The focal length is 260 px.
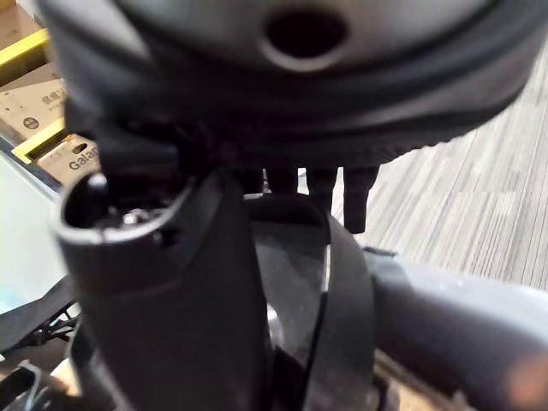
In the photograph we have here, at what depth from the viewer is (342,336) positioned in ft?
0.228

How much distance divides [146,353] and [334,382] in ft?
0.150

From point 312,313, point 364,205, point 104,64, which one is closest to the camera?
point 104,64

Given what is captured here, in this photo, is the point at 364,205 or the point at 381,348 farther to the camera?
the point at 364,205

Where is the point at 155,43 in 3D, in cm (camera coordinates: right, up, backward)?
(-2.3, 3.1, -4.8)

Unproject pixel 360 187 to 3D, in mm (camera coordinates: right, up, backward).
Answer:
(40, 11, -127)

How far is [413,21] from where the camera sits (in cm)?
4.4

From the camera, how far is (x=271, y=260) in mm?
94

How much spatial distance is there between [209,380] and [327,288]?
0.118 feet

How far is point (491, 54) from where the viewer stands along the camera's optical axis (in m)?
0.050

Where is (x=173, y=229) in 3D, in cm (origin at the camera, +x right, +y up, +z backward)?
(-2.1, -0.4, -5.2)

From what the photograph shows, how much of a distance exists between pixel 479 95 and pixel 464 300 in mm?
67

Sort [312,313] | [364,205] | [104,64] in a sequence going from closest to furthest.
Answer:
[104,64], [312,313], [364,205]

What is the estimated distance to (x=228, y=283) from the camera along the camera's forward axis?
2.39 inches

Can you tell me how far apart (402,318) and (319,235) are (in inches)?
1.67

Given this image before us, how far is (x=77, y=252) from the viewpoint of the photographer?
1.95 inches

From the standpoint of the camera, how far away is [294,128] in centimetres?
6.0

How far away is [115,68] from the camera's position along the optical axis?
0.051m

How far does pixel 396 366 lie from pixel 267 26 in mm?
112

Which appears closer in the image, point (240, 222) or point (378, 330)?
point (240, 222)

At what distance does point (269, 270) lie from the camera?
0.305 ft

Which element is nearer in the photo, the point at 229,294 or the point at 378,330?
the point at 229,294

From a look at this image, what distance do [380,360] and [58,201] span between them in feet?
0.372
